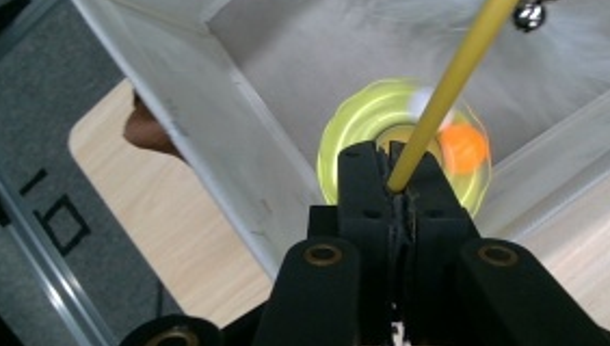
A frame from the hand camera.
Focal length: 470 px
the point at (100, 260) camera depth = 121.5 centimeters
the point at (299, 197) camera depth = 36.4 centimeters
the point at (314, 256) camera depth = 7.8 centimeters
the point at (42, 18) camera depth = 121.0 centimeters
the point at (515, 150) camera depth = 37.9 centimeters
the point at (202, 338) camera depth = 6.1 centimeters
